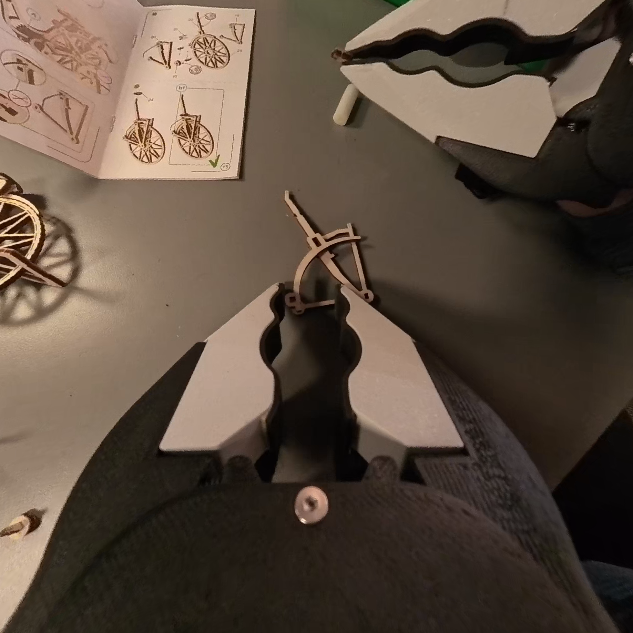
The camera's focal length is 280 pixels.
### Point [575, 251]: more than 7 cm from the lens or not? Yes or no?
Yes.

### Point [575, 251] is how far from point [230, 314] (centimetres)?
20.3 cm.

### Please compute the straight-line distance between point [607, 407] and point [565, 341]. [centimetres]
3.5 cm.

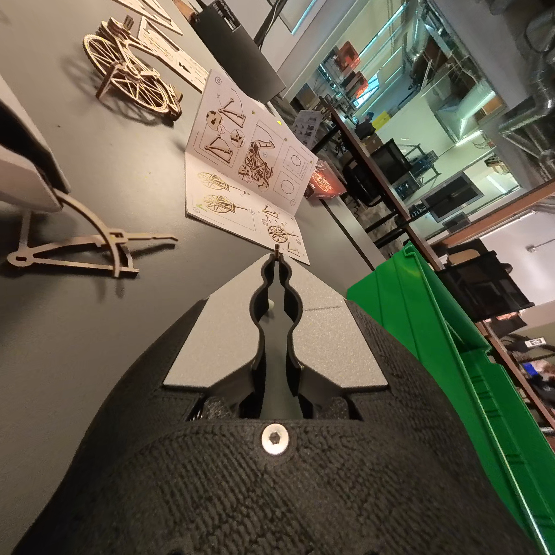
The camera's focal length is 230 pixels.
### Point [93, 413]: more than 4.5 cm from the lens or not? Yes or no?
Yes.

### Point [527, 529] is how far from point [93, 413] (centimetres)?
17.1 cm.

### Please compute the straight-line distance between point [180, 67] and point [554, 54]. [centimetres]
491.7 cm.

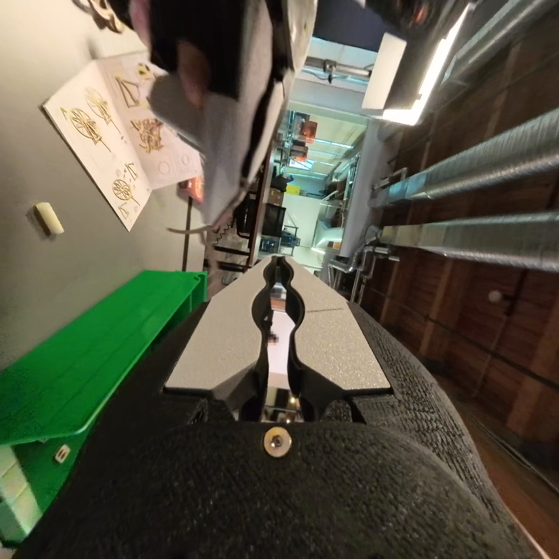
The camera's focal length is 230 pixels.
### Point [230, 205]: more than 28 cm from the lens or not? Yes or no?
No.

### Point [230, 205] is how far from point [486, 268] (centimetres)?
367.5 cm.

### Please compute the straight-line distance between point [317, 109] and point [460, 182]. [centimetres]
357.4 cm.

